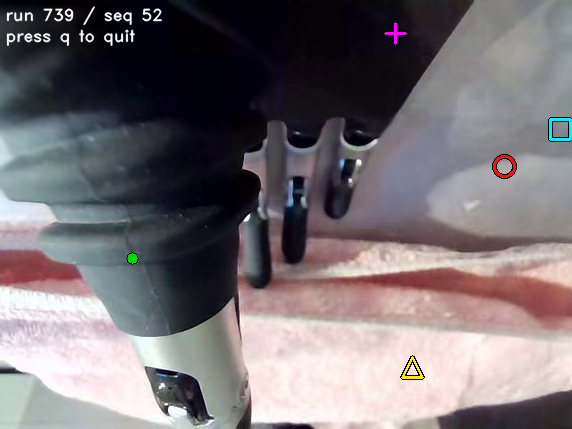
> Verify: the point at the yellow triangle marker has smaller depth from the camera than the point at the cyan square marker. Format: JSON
{"value": false}
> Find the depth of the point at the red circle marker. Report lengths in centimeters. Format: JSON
{"value_cm": 12.7}
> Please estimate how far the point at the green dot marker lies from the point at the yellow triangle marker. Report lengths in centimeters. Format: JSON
{"value_cm": 19.6}
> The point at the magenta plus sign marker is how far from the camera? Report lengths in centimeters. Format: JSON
{"value_cm": 6.7}
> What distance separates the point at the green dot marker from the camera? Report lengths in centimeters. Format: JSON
{"value_cm": 6.1}
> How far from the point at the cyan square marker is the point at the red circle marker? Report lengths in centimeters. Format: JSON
{"value_cm": 2.4}
